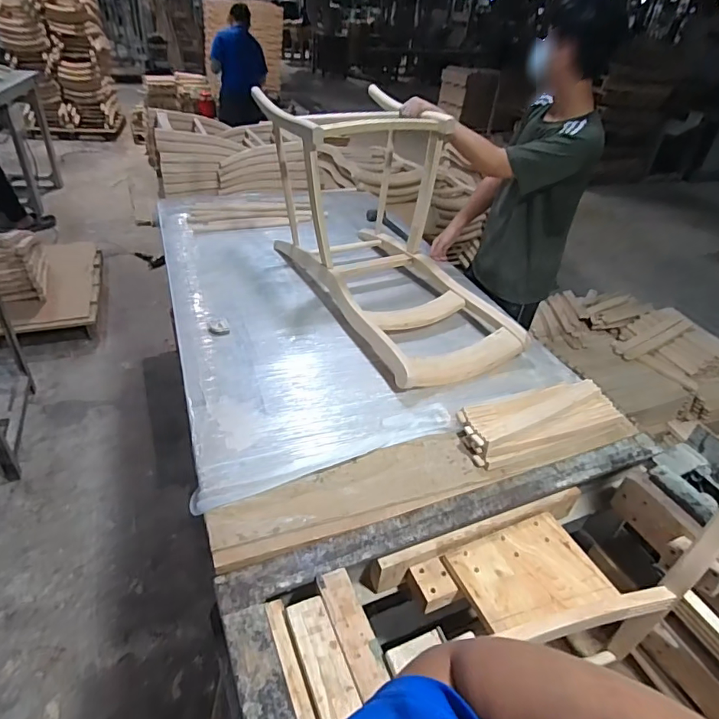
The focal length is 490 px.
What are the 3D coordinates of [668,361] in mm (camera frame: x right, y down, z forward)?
(1404, 9, 2213)

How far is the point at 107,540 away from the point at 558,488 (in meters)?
1.484

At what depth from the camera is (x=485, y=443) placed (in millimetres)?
1028

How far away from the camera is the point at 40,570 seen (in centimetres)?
156.4

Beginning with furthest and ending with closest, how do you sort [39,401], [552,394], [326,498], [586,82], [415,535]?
[39,401] → [586,82] → [552,394] → [326,498] → [415,535]

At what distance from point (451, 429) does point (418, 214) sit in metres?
0.777

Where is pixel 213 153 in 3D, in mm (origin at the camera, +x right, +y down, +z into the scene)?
(-665, -936, 2209)

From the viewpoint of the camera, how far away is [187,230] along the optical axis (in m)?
1.878

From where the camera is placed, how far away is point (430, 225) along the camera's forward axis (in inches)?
103.74

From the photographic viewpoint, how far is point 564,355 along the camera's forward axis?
2275 millimetres

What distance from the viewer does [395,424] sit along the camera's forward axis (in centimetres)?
110.3

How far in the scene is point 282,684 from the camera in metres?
0.638

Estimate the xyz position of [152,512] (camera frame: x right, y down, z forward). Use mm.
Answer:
(-739, 545, 1738)

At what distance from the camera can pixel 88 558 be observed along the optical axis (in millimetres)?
1615

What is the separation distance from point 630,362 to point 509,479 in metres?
1.610

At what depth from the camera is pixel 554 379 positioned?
130.9cm

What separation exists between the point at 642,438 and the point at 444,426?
442mm

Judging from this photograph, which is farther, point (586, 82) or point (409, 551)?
point (586, 82)

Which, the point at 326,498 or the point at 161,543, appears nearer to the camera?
the point at 326,498

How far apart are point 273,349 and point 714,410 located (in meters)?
1.888

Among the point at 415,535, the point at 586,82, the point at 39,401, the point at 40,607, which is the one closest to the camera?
the point at 415,535

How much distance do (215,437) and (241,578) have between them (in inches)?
14.56

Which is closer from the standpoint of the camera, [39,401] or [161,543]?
[161,543]
